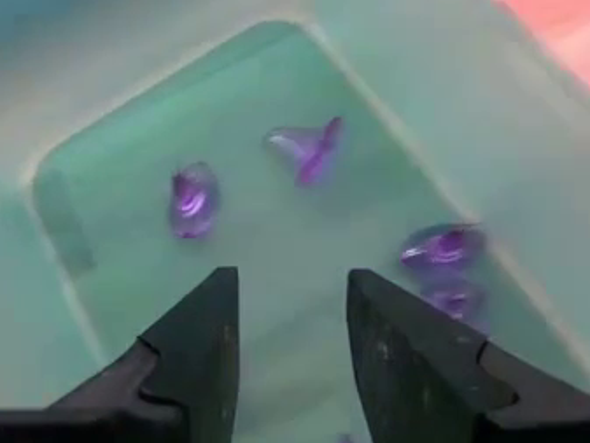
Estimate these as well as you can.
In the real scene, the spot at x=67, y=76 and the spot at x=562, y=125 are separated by 14.7 cm, point to point.
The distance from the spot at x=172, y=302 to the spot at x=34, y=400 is 4.4 cm.
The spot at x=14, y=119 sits 16.2 cm from the camera.
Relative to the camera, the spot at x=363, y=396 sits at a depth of 9.7 cm.
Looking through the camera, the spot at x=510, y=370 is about 7.0 cm away.
